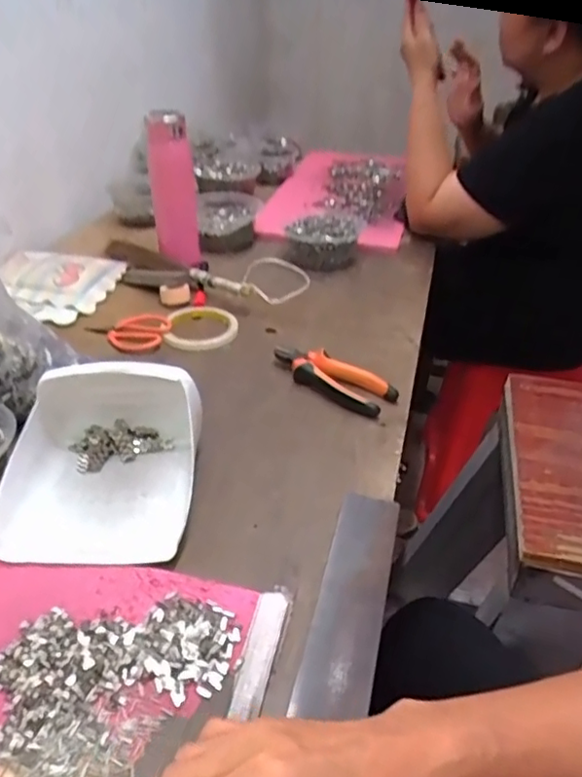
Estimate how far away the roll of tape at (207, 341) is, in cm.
77.8
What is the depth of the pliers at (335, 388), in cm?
67.1
